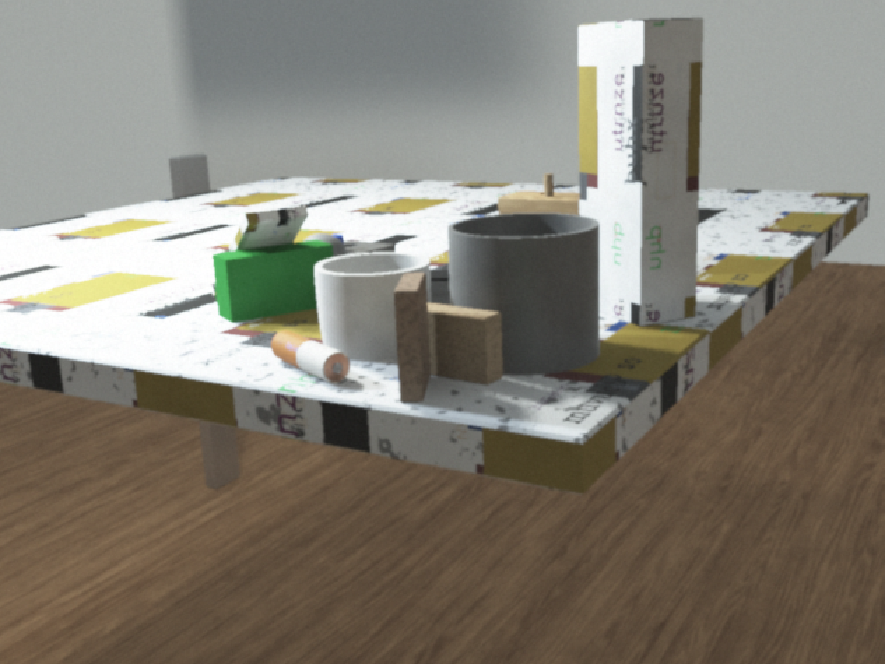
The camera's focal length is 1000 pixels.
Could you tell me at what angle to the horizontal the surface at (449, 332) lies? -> 90°
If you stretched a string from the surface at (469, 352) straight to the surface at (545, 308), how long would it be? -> 2.0 inches
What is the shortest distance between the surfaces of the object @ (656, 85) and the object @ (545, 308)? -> 1.9 inches
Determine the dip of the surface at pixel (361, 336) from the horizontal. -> 86°
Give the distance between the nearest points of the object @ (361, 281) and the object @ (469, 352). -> 0.6 inches
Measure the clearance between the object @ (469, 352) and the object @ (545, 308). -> 0.2 inches
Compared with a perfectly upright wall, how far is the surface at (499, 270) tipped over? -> 0°
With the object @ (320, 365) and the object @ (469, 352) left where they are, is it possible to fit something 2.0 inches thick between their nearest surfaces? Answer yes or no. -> no
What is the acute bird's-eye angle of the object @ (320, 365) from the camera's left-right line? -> 54°
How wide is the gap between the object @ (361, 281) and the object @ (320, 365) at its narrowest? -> 0.6 inches
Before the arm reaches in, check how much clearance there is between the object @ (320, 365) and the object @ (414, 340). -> 1.3 inches
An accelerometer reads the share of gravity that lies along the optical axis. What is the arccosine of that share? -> 75°
